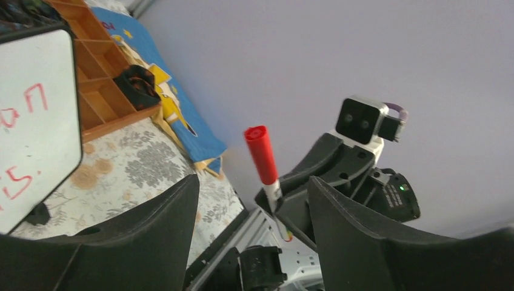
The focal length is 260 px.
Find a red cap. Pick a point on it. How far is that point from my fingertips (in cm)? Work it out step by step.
Where the fingertips would meet: at (254, 181), depth ≈ 14.9 cm
Red cap: at (256, 133), depth ≈ 12.8 cm
Ahead = object depth - fingertip depth = 12.8 - 14.9 = -2.1 cm
Right of the fingertips ≈ 0.1 cm
Down from the fingertips ≈ -2.6 cm
Distance = sqrt(ahead^2 + right^2 + down^2) = sqrt((-2.1)^2 + 0.1^2 + (-2.6)^2) = 3.3 cm
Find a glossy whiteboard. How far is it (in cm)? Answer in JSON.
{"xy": [40, 127], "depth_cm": 28.7}
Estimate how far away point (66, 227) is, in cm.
36.4
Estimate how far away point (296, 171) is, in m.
0.209
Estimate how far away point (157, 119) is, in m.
0.610
